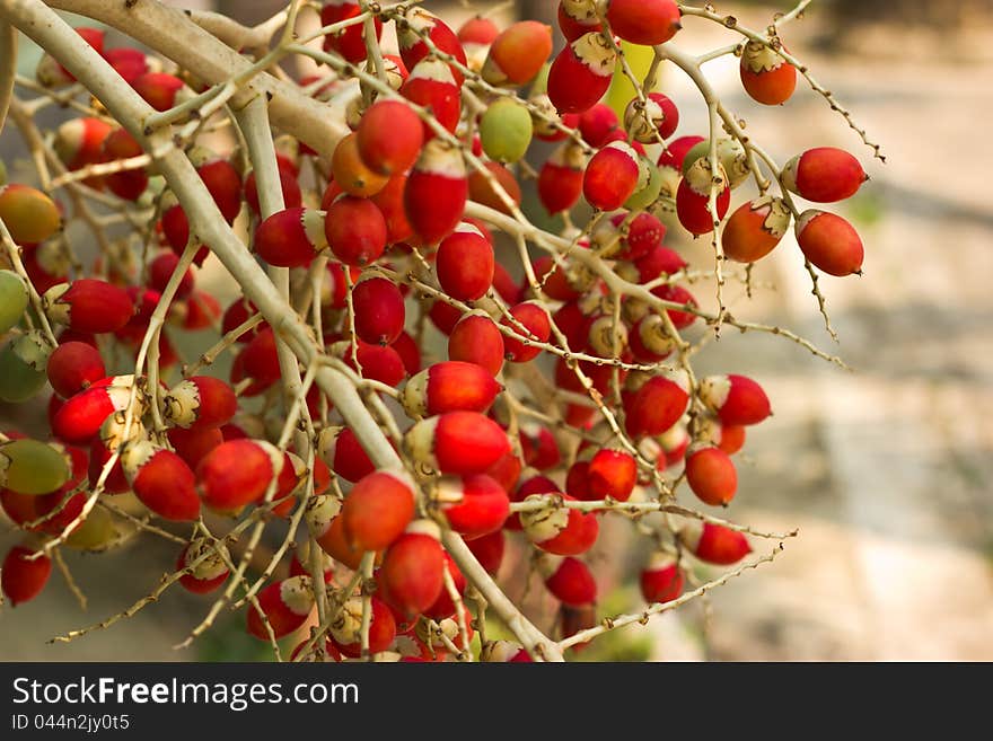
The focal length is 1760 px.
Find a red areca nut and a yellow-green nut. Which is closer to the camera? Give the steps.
Red areca nut: at (457, 442), depth ~ 50.2 cm
Yellow-green nut: at (506, 131), depth ~ 62.1 cm
Depths: 50.2 < 62.1
Answer: red areca nut
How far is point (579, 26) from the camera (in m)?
0.62
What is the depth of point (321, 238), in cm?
56.6
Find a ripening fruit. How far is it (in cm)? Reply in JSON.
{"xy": [436, 192], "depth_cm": 51.0}
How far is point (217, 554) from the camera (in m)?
0.59
